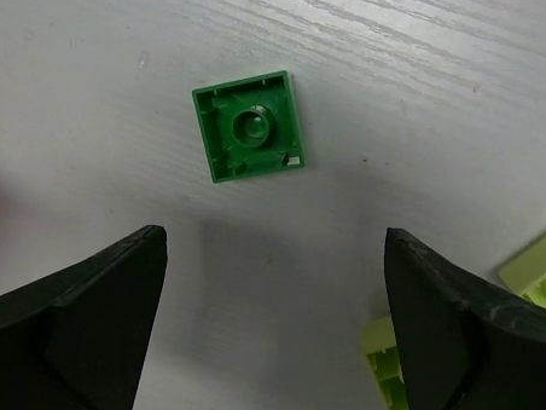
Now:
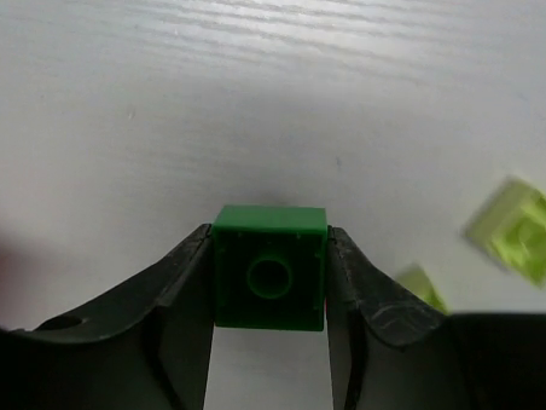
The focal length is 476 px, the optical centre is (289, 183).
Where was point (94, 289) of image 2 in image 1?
[70, 247]
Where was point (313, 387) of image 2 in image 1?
[286, 407]
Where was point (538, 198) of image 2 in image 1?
out of view
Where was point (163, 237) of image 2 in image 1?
[154, 206]
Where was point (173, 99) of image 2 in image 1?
[193, 54]
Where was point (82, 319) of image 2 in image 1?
on the gripper
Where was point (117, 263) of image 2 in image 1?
[99, 223]
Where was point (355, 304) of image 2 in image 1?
on the gripper
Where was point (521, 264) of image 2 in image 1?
out of view
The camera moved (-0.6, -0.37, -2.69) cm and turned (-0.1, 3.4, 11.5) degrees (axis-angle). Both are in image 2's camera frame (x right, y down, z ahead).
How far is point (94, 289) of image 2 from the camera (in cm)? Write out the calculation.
Match in image 1: (70, 247)
Lens distortion: small
With the camera's turn undone = (70, 247) rotated by (0.1, -3.4, -11.5) degrees = (53, 294)
Shift in x = 53 - 94 = -41 px
Pixels from centre = 53 - 289 = -236 px
Depth = (focal length * move right - pixels from centre * move ahead) / shift = (476 * (-0.6) - (-236) * (-2.69)) / (-41) = (-285.6 - 634.84) / (-41) = -920.44 / (-41) = 22.4 cm
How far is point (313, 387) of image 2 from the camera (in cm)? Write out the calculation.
Match in image 1: (286, 407)
Lens distortion: small
With the camera's turn undone = (286, 407) rotated by (0.1, -3.4, -11.5) degrees = (303, 405)
Shift in y = 405 - 387 = 18 px
Pixels from centre = 405 - 183 = 222 px
Depth = (focal length * move down - pixels from centre * move ahead) / shift = (476 * (-0.37) - 222 * (-2.69)) / 18 = (-176.12 - (-597.18)) / 18 = 421.06 / 18 = 23.4 cm
